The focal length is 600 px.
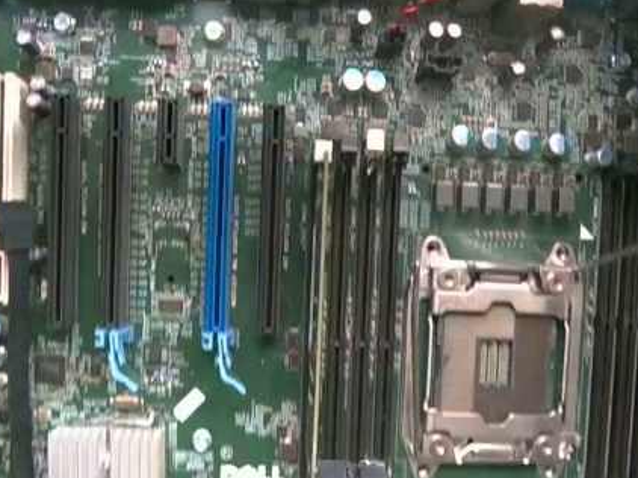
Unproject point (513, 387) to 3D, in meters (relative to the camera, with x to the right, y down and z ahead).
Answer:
(0.082, 0.063, 0.246)

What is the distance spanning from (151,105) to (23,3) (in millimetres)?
63

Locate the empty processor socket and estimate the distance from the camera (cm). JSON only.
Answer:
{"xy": [492, 360], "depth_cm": 24.6}

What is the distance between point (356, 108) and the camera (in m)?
0.249

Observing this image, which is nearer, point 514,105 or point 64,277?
point 64,277

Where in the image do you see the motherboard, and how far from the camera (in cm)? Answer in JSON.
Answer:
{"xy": [141, 224], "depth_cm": 24.1}

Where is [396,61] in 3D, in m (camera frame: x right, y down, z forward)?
(0.032, -0.072, 0.251)

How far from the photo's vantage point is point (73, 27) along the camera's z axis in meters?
0.241

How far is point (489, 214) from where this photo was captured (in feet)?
0.824

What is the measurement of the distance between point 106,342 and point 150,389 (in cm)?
2.8

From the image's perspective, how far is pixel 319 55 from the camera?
0.249 meters

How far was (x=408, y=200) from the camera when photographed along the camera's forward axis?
0.817 ft

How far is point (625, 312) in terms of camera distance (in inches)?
9.78

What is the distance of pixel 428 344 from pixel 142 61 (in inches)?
6.41

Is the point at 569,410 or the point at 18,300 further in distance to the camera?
the point at 569,410

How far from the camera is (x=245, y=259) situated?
243 millimetres

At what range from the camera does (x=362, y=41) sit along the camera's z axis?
250 millimetres

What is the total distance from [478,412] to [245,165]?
140 millimetres
